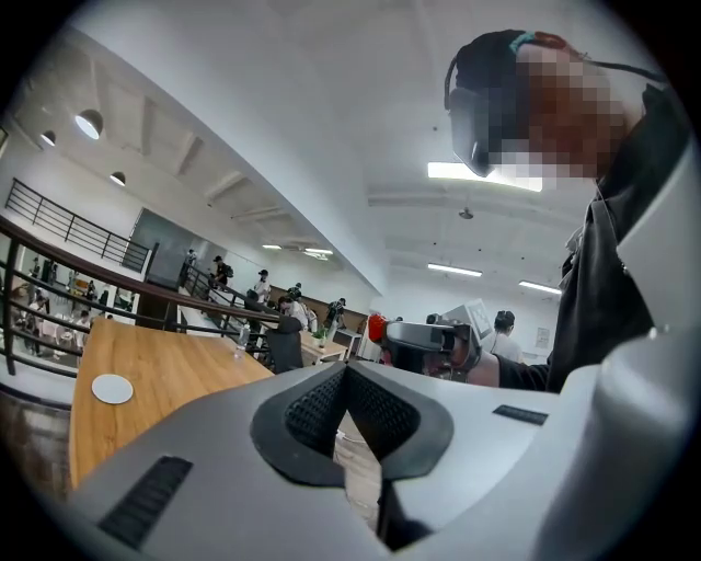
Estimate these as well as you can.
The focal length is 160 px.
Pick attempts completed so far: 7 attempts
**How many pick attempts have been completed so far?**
So far, 7 attempts have been completed.

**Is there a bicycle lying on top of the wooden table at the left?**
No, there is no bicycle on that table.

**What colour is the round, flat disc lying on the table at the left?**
White

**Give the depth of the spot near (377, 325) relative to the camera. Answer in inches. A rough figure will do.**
Looks like 8 inches.

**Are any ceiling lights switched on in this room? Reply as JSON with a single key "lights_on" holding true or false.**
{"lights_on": true}

